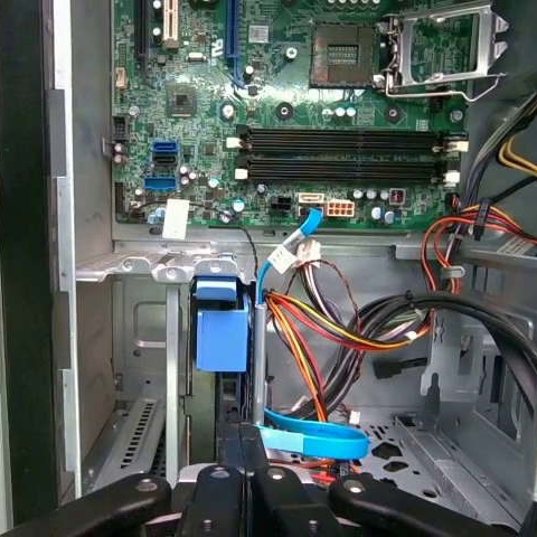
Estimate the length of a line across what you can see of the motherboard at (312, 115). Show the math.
True size ≈ 24.1 cm
Edges: (114, 115), (464, 115)
Apparent size = 464 − 114 = 350 px
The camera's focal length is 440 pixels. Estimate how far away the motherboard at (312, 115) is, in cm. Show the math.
Distance = focal length × true size / apparent size = 440 × 24.1 / 350 = 30.3 cm
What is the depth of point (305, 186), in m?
0.310
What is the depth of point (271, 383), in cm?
34.6
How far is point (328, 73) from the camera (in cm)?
30.1
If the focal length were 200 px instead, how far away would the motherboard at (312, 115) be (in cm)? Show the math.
Distance = focal length × true size / apparent size = 200 × 24.1 / 350 = 13.8 cm
